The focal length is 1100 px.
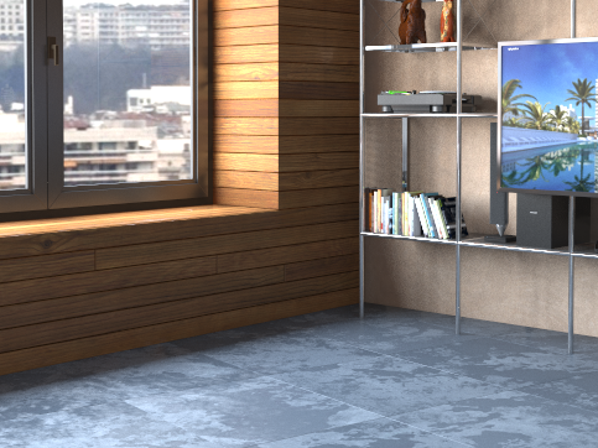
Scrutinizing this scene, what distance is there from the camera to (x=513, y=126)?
4.57 meters

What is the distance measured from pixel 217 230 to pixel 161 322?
0.50 metres

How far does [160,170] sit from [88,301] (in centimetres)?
103

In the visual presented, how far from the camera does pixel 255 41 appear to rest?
531 centimetres

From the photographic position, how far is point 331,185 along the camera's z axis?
5564mm

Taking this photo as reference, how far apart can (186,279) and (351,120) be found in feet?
4.35

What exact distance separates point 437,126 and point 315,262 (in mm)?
913

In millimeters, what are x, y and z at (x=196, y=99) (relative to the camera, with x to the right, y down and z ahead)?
(-514, -623, 5468)

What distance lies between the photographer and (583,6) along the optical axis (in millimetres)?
4829

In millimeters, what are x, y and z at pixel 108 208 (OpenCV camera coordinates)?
(-885, -74, 5114)

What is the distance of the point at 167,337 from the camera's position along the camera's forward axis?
4837mm

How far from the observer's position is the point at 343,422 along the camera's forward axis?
11.8 feet

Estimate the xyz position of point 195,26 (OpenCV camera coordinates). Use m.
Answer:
(-0.52, -0.99, 5.43)

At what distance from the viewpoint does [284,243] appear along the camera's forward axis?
5339 mm

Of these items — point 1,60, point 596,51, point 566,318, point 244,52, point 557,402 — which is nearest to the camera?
point 557,402

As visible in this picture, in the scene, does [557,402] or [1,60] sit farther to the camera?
[1,60]

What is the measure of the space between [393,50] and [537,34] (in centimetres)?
75

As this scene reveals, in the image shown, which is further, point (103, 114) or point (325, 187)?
point (325, 187)

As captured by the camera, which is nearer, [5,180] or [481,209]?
[5,180]

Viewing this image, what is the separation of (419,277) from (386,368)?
4.23 feet

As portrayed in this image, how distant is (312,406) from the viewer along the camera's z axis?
3788 millimetres

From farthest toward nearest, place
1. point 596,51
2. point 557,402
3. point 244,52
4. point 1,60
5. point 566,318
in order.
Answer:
point 244,52 > point 566,318 > point 1,60 > point 596,51 > point 557,402

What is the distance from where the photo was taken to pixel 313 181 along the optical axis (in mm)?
5468
